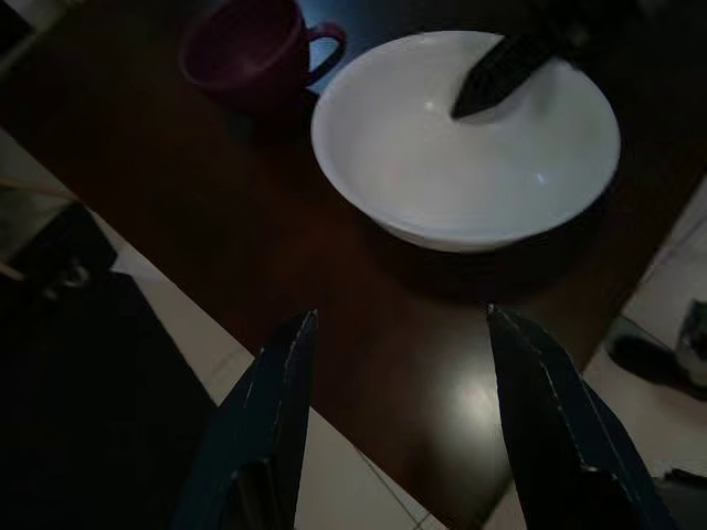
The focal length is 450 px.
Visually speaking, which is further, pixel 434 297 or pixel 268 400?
pixel 434 297

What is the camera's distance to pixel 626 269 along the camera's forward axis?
23.6 cm

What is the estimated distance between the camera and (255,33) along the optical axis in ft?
1.127

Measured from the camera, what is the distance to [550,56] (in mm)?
244

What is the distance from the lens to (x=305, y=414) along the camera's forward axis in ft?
0.303

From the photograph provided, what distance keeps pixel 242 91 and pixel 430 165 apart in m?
0.131

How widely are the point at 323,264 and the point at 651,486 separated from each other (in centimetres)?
23.0

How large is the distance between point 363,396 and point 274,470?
176mm

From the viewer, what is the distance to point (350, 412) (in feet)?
0.780

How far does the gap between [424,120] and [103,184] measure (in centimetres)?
26.6

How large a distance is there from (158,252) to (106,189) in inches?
3.67

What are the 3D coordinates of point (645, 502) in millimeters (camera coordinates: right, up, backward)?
(38, -31, -61)

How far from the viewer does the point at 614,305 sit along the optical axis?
23.0cm

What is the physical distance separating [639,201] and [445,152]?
0.361 feet

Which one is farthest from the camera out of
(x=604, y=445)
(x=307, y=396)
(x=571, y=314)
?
(x=571, y=314)

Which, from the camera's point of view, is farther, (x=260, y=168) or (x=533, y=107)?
(x=260, y=168)

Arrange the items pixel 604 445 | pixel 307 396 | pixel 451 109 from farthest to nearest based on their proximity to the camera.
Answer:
pixel 451 109
pixel 307 396
pixel 604 445

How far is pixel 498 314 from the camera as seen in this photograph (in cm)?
10.3

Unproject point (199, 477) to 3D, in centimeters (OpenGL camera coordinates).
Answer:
(-2.2, -2.9, -6.3)

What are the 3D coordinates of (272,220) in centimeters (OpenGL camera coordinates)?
(-5.9, 3.1, -30.8)

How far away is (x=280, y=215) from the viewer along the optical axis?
308 mm

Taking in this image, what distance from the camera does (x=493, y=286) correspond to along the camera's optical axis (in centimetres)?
24.9

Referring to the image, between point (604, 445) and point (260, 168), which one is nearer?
point (604, 445)
